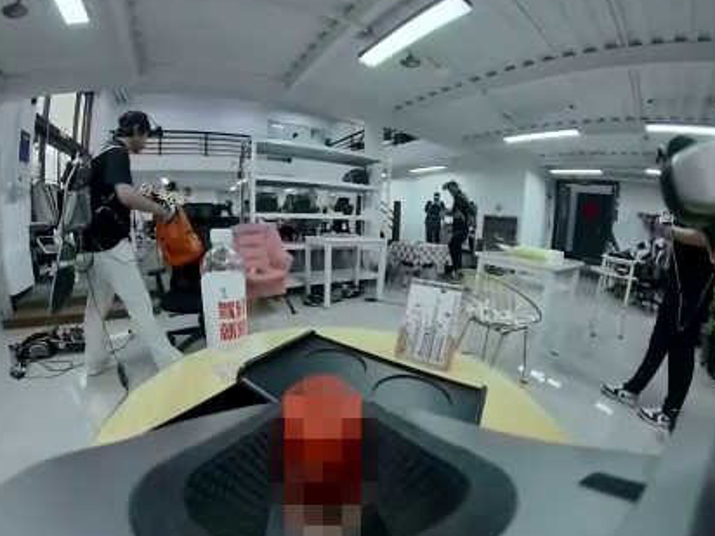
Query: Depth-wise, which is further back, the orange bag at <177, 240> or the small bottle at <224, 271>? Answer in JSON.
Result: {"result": "orange bag"}
